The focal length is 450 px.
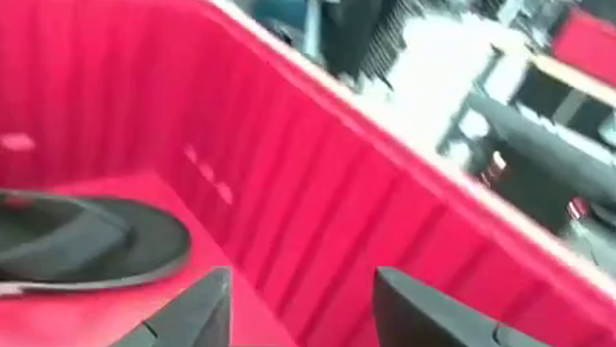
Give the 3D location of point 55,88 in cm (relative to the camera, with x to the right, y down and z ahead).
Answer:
(-21.8, -7.3, 37.2)

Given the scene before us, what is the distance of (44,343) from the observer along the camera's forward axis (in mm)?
295

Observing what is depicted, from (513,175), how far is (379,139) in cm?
226.4

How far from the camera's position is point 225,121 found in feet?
1.340

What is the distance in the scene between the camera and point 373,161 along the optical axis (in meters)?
0.303

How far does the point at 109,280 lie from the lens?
344 mm

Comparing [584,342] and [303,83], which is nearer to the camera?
[584,342]

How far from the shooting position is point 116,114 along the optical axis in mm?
428

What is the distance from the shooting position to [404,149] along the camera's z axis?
29.4 cm

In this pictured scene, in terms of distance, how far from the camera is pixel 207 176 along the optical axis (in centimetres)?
44.1

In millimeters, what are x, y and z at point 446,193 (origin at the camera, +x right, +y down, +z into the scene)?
(80, 12, 275)

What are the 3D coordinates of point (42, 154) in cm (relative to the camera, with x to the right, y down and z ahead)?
(-24.7, -1.8, 39.7)

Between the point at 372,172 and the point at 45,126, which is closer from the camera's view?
the point at 372,172

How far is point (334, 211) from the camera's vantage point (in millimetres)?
332

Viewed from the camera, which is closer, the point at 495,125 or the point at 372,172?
the point at 372,172

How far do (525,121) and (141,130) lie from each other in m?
2.300

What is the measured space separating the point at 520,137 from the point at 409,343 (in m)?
2.485

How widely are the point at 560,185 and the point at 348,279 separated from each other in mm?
2157

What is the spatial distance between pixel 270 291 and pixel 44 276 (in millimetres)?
185

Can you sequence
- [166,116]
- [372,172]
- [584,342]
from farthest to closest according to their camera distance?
[166,116]
[372,172]
[584,342]

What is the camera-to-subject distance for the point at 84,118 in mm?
406

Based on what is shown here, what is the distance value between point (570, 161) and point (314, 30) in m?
1.433

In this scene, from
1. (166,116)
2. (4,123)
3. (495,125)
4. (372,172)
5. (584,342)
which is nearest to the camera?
(584,342)
